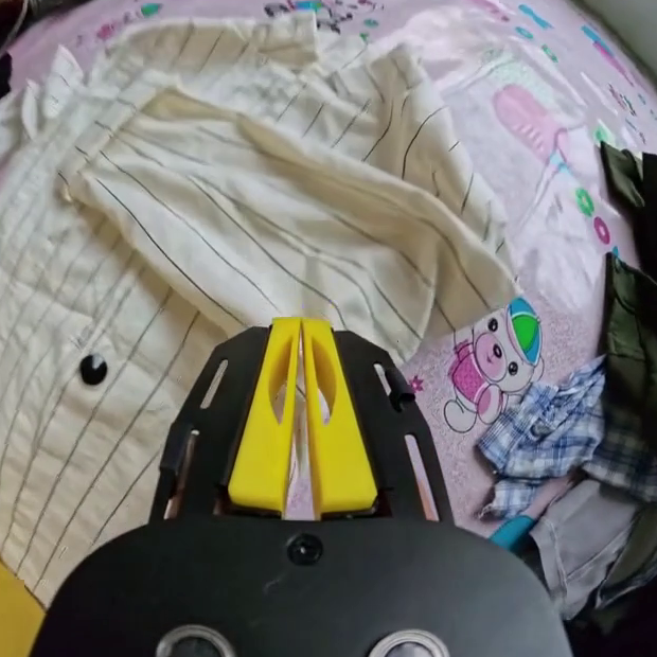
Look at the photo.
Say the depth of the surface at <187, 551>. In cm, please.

about 4.1 centimetres

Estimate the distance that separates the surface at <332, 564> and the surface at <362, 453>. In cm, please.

about 2.9 centimetres

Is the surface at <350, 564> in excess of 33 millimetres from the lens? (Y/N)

Y

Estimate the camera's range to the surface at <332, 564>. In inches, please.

about 1.7 inches

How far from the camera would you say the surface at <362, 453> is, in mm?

about 69 millimetres

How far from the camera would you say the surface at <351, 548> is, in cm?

about 4.6 centimetres

